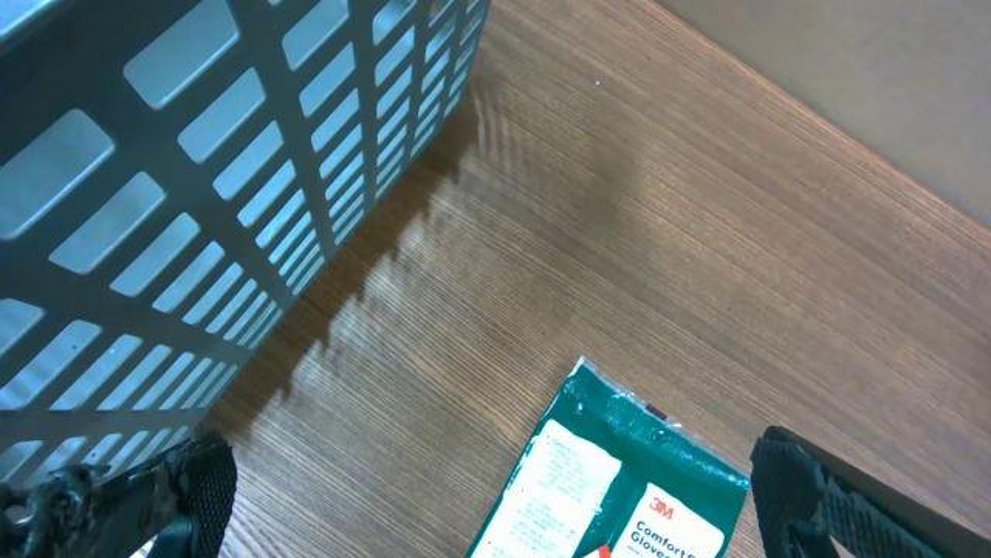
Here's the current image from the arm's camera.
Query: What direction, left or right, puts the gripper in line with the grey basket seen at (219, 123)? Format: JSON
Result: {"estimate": "left"}
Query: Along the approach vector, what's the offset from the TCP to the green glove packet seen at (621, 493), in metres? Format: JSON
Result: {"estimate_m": 0.14}
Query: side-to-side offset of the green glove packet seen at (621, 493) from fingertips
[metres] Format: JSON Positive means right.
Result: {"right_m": 0.07}
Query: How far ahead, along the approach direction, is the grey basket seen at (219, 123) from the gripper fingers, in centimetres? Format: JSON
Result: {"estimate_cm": 6}
